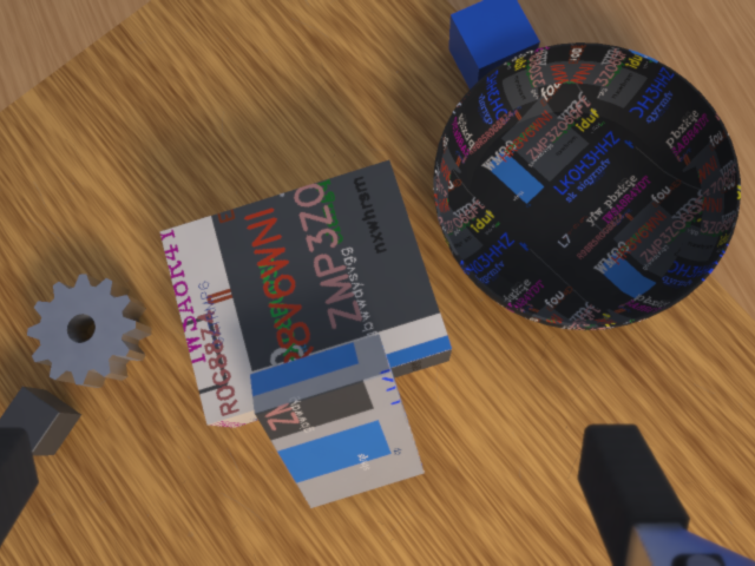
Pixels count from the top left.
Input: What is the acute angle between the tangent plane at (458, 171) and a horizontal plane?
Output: ~48 degrees
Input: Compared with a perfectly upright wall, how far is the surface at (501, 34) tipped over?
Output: ~90 degrees
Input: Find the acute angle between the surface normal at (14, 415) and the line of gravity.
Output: ~0 degrees
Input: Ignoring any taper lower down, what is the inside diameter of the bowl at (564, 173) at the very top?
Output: ~129 millimetres
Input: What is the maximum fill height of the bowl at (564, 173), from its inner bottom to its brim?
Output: ~35 millimetres
